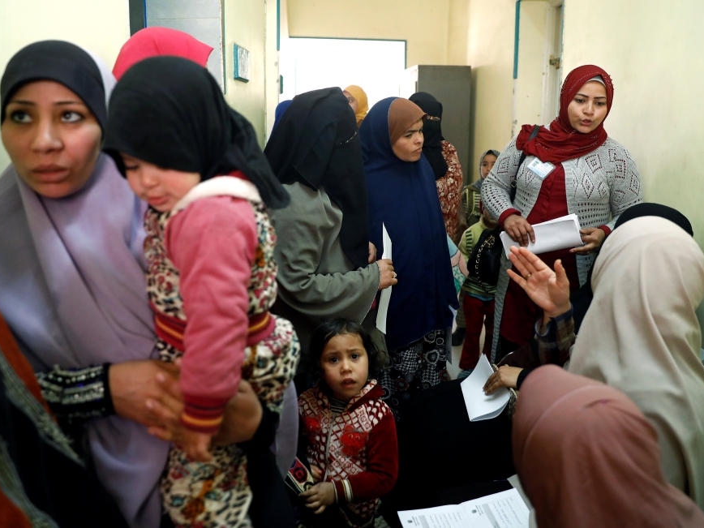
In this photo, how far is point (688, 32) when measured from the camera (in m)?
2.44

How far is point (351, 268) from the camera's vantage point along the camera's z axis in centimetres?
204

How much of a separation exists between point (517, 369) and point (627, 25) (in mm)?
2190

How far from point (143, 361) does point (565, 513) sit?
750mm

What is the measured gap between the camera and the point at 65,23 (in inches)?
58.1

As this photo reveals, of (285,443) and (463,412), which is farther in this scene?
(463,412)

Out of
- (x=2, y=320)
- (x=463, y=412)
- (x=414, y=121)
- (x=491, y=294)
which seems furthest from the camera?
(x=491, y=294)

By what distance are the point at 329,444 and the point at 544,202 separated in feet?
4.75

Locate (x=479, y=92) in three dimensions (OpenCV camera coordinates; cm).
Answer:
(152, -204, 685)

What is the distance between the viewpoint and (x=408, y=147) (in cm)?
245

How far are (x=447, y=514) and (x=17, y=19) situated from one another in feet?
5.25

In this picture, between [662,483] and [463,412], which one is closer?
[662,483]

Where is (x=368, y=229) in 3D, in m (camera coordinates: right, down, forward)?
(0.06, -0.12, 2.08)

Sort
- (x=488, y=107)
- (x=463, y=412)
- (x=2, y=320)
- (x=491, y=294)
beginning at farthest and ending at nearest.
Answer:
1. (x=488, y=107)
2. (x=491, y=294)
3. (x=463, y=412)
4. (x=2, y=320)

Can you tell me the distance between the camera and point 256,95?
16.2 ft

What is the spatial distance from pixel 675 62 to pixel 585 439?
7.40 ft

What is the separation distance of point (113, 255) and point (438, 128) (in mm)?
3159

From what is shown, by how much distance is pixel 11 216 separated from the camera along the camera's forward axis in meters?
1.01

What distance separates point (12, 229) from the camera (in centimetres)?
100

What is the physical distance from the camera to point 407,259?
7.80 feet

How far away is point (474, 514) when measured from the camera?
1.54 m

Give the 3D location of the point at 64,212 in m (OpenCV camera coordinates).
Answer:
(-0.51, -0.09, 1.01)

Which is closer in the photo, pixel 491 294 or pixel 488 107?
pixel 491 294
